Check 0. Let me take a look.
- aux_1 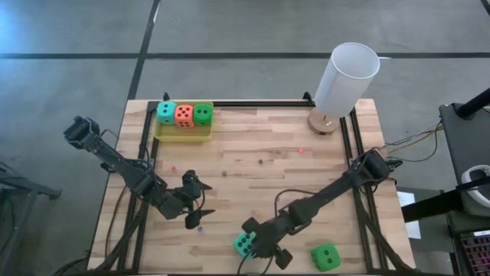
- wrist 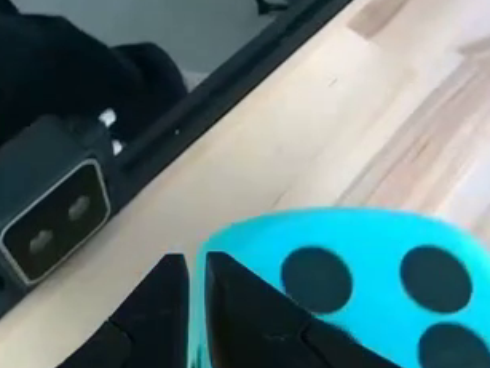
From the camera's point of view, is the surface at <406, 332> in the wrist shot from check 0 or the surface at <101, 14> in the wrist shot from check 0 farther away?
the surface at <101, 14> in the wrist shot from check 0
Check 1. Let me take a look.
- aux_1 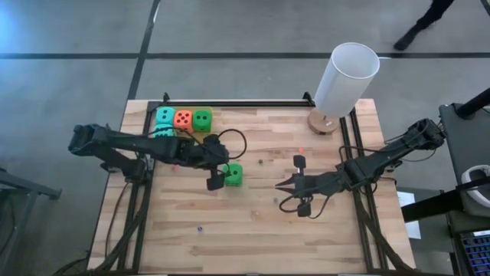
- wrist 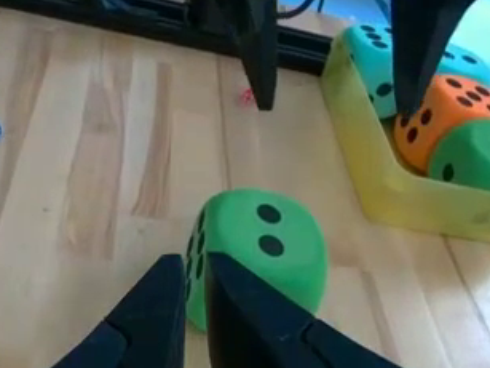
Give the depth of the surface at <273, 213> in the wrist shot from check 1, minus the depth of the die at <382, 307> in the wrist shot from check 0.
227 mm
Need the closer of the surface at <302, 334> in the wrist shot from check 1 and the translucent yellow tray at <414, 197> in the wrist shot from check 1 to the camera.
the surface at <302, 334> in the wrist shot from check 1
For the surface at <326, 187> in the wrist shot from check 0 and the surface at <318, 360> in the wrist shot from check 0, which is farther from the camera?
the surface at <326, 187> in the wrist shot from check 0
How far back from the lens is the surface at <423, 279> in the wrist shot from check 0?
~131 mm
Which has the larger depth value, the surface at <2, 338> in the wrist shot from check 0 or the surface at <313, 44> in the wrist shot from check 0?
the surface at <313, 44> in the wrist shot from check 0
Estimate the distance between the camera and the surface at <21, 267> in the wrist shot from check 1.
~341 mm
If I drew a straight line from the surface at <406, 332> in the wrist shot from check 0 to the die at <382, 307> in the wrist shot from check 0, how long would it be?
~7 mm
